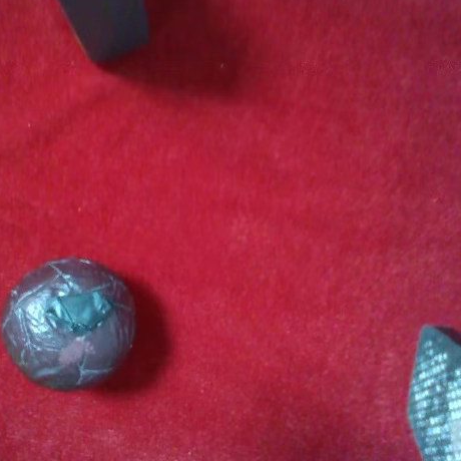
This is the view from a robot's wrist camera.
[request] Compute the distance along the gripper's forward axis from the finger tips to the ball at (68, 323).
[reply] Roughly 11.7 cm.
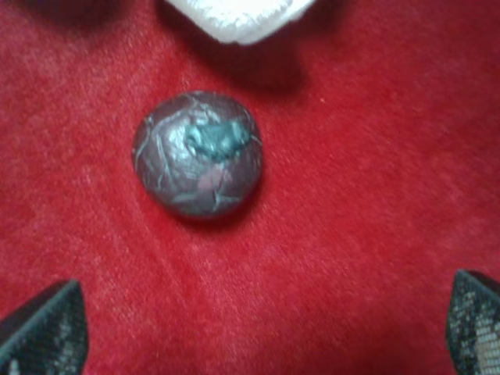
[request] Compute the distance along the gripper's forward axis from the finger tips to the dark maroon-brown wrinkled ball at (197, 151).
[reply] Roughly 9.0 cm.
